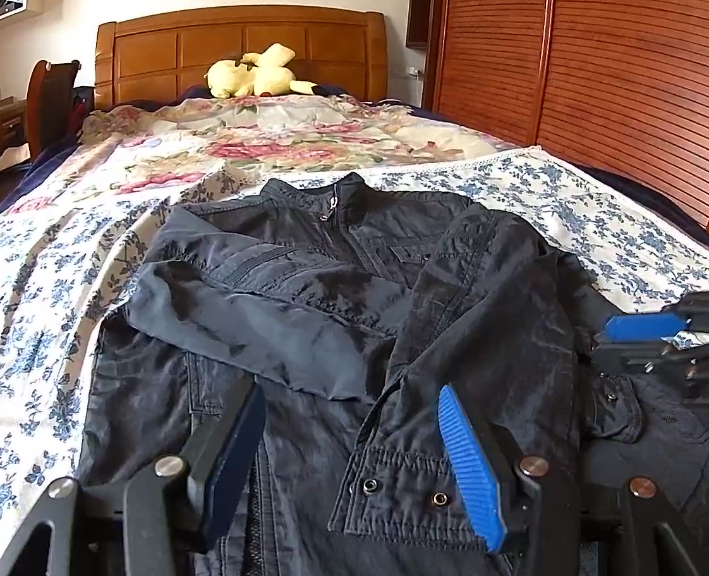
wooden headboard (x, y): 239,41
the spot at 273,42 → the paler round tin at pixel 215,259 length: No paler round tin in view
